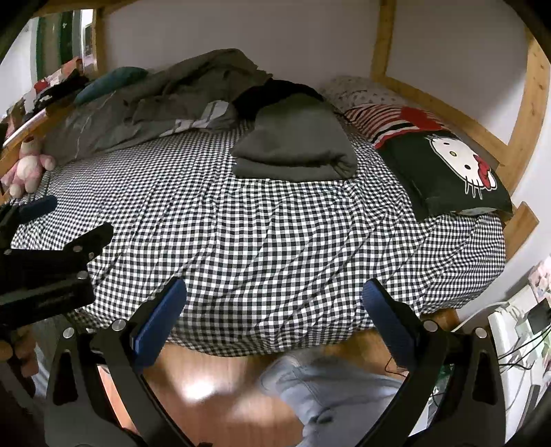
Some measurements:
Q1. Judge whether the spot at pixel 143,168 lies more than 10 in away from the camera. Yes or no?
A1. yes

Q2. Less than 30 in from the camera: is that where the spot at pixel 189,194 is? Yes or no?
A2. yes

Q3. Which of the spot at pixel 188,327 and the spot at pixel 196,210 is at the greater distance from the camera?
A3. It's the spot at pixel 196,210.

